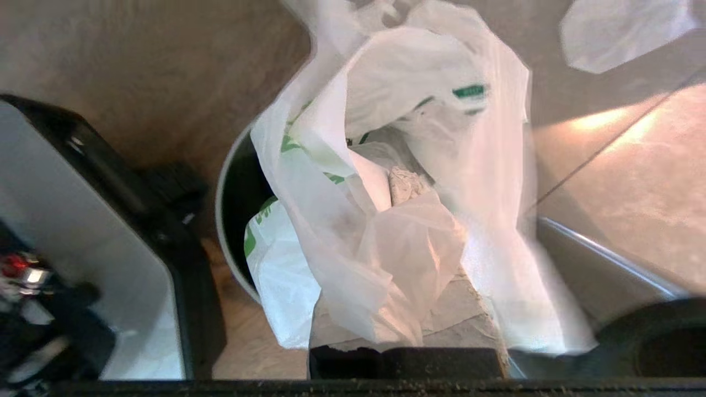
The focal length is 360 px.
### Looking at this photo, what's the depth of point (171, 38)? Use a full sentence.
From the look of it, point (171, 38) is 0.574 m from the camera.

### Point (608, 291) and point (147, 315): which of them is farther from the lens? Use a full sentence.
Of point (608, 291) and point (147, 315), the camera is farther from point (608, 291).

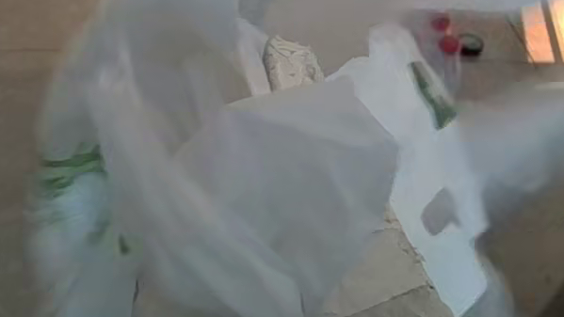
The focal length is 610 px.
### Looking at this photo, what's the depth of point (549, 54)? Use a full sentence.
From the look of it, point (549, 54) is 1.338 m from the camera.

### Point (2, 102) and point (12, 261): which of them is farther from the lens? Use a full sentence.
Of point (2, 102) and point (12, 261), the camera is farther from point (2, 102).

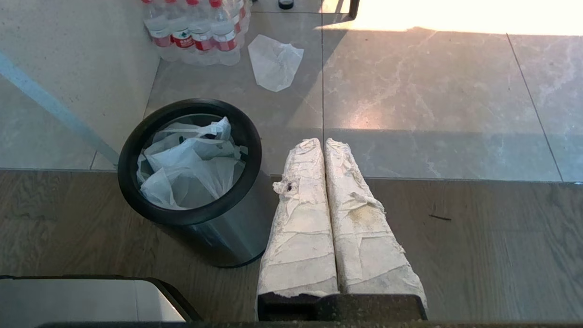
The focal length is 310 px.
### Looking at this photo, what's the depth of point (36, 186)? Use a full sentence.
From the look of it, point (36, 186) is 0.787 m from the camera.

